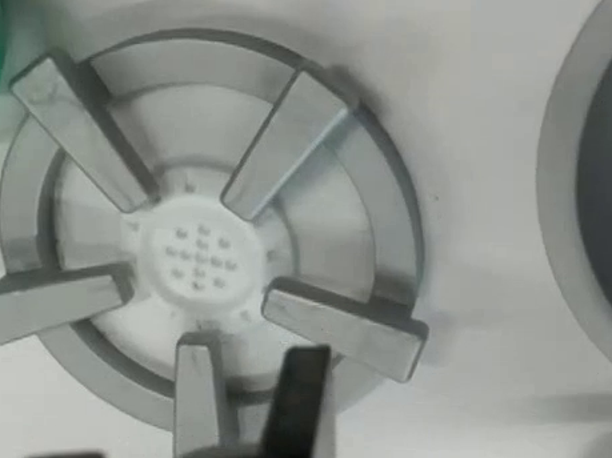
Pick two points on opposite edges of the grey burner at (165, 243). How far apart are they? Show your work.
Real span ≈ 13.8 cm
Endpoints: (4, 276), (412, 193)
Apparent span = √((412 - 4)² + (276 - 193)²) = 416 px
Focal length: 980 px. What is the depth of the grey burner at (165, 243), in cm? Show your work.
Depth = focal length · real span / apparent span = 980 · 13.8 / 416 = 32.5 cm
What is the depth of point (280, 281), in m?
0.30
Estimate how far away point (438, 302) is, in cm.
31.5
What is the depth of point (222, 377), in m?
0.32
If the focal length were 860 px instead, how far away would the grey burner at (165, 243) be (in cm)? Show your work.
Depth = focal length · real span / apparent span = 860 · 13.8 / 416 = 28.5 cm
